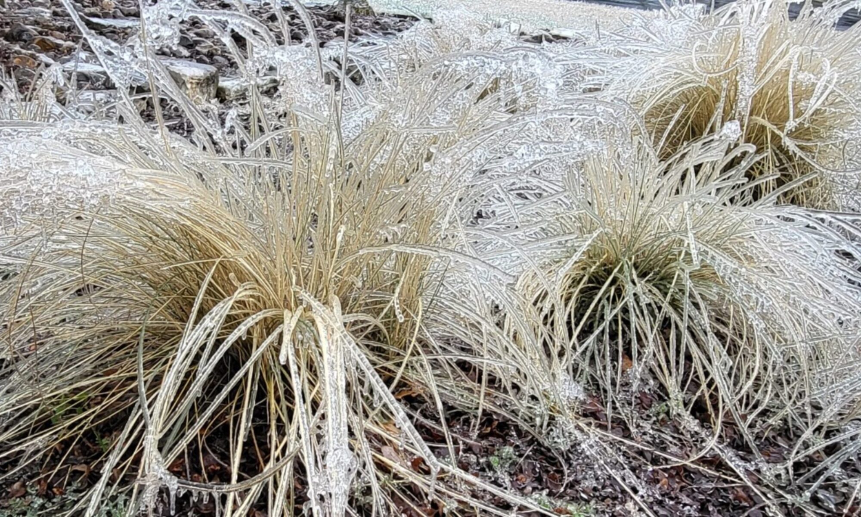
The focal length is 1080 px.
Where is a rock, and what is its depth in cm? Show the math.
Location: (242, 87)
Edges: (216, 92), (277, 82)
Apparent size = √((277 - 216)² + (92 - 82)²) = 62 px
Real size ≈ 17.0 cm
Distance from the camera = focal length · real size / apparent size = 1080 · 17.0 / 62 = 296.1 cm
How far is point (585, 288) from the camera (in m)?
2.15
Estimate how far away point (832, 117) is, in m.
2.65
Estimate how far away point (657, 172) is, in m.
2.19
